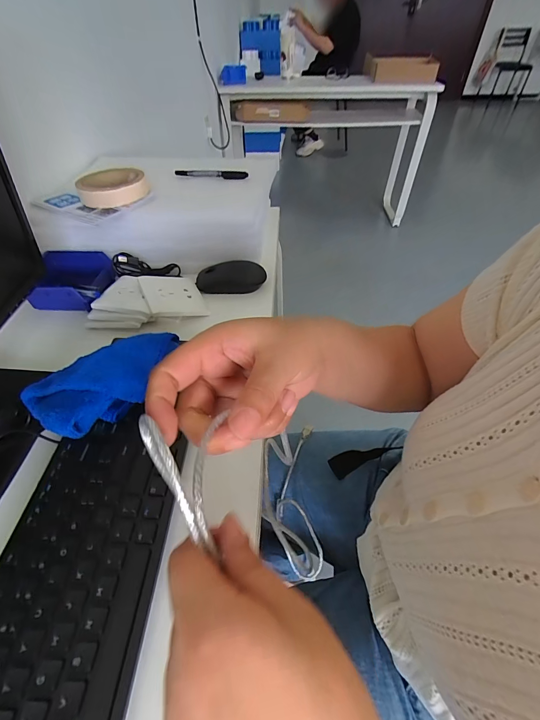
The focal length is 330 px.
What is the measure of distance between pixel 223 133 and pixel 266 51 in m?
0.897

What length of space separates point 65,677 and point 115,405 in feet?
0.664

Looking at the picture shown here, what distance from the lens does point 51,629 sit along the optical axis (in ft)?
0.748

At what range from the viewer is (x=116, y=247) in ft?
1.761

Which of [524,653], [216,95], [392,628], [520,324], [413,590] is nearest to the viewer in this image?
[524,653]

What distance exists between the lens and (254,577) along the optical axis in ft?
0.504

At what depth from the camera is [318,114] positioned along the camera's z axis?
1.945 m

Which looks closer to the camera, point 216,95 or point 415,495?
point 415,495

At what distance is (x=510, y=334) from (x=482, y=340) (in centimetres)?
3.3

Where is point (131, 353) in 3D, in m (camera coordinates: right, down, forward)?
(-0.142, -0.006, 0.337)

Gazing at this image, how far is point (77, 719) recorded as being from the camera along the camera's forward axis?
0.658 ft

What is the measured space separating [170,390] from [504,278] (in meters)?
0.244

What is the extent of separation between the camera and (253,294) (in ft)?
1.691

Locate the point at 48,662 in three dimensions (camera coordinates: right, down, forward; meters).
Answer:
(-0.146, 0.199, 0.217)

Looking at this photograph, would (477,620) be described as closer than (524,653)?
No

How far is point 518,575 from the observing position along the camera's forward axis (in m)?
0.174

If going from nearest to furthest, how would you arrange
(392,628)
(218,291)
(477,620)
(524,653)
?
(524,653) → (477,620) → (392,628) → (218,291)

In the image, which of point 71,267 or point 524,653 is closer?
point 524,653

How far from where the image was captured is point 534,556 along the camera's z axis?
0.553 ft

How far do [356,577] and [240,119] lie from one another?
197.3cm

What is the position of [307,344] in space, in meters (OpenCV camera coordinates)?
(0.025, -0.011, 0.224)

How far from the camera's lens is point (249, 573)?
0.154 meters

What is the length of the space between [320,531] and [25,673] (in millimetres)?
378
